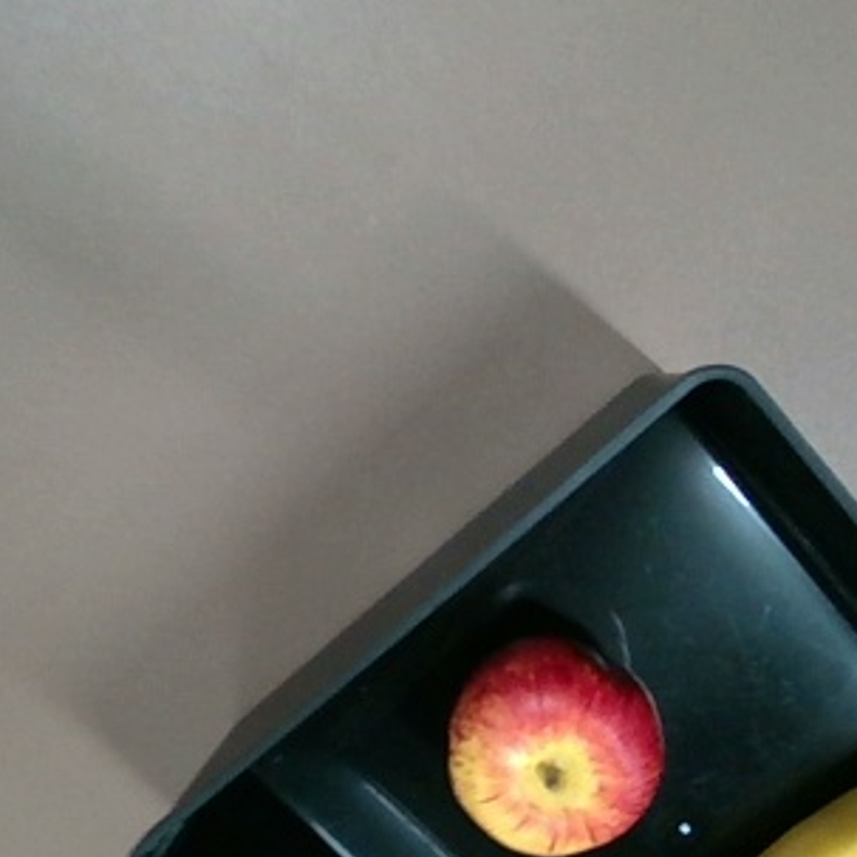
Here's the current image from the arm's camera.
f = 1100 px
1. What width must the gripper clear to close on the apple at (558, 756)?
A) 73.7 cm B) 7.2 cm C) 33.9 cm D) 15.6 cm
B
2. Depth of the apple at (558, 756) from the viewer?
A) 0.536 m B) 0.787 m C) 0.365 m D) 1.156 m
C
